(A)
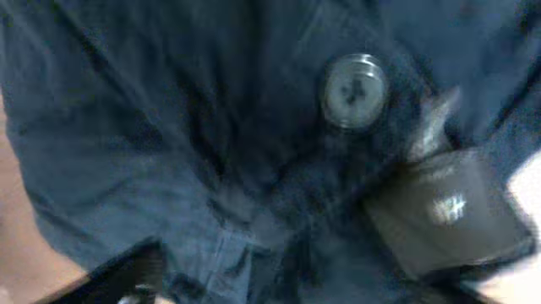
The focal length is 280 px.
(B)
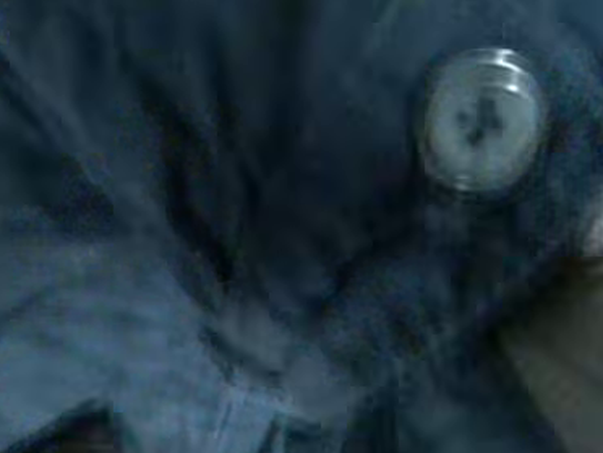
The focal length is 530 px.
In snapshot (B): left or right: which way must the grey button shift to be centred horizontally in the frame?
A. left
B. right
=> A
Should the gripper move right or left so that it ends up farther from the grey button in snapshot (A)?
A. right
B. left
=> B
